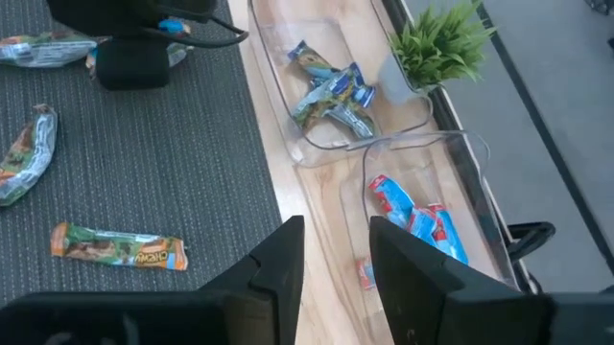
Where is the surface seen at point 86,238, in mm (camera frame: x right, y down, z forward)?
(-237, 67, 331)

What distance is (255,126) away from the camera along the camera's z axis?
1.395 feet

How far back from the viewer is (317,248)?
1.317ft

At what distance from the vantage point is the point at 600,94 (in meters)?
1.911

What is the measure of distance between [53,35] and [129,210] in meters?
0.224

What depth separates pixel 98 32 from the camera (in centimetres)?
22.7

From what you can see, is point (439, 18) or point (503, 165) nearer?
point (439, 18)

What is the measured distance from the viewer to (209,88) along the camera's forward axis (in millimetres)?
423

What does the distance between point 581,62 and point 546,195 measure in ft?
3.329

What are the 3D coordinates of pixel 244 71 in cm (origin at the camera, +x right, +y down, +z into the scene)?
(-9.2, -14.7, 44.2)

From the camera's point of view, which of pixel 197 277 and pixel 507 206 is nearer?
pixel 197 277

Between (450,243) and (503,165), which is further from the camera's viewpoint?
(503,165)

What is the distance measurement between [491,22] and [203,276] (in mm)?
2214

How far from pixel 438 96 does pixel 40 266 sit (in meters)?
0.565

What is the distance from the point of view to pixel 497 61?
1796mm

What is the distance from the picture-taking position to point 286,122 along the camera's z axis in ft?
1.433

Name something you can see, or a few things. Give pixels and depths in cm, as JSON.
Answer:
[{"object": "plant", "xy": [439, 43], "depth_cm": 37.0}]

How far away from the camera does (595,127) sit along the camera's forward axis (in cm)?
182.4
